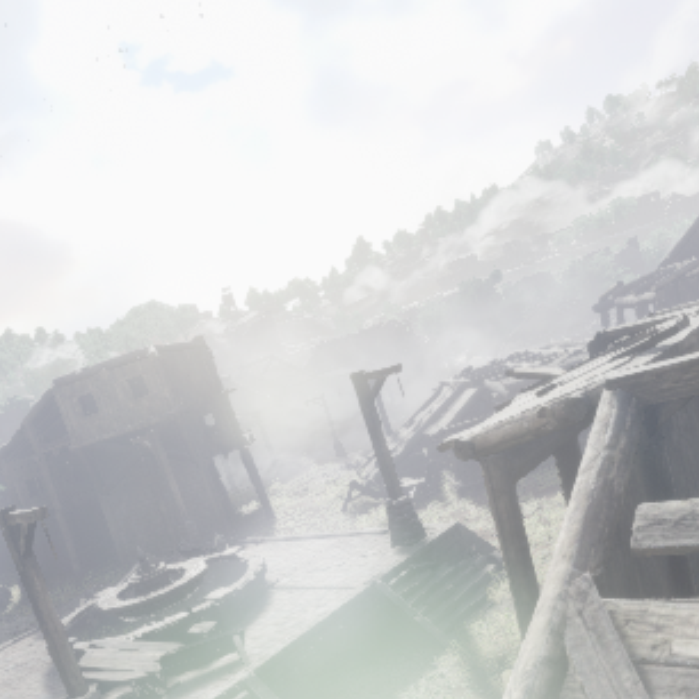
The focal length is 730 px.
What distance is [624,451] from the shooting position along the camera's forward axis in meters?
8.40

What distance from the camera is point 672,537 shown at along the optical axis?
700cm

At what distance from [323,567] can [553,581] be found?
12898mm

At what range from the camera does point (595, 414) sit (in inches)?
379

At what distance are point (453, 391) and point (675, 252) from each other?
622 inches

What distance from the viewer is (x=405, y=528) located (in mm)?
19142

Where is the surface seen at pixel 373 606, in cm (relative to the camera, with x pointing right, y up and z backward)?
(55, -608, -1648)

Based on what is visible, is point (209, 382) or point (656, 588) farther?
point (209, 382)

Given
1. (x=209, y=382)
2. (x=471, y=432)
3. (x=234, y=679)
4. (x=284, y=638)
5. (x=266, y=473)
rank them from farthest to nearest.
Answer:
(x=266, y=473), (x=209, y=382), (x=284, y=638), (x=234, y=679), (x=471, y=432)

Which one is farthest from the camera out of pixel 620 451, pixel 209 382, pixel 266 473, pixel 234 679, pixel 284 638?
pixel 266 473

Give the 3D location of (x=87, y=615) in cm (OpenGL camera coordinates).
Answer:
(-762, -775, -1975)

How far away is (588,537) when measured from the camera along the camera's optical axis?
7501mm

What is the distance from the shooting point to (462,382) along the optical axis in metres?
34.8

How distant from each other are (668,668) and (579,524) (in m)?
1.93

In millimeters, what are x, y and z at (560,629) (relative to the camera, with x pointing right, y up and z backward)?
(2002, -2685, -6759)

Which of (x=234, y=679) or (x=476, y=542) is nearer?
(x=234, y=679)

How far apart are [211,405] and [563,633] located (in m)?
29.5

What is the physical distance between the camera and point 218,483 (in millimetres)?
39284

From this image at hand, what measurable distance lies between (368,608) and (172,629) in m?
4.65

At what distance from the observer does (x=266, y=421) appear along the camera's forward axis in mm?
57188

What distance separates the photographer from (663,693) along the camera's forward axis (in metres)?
5.76

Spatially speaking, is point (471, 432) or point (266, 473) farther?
point (266, 473)

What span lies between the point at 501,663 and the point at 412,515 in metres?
5.62
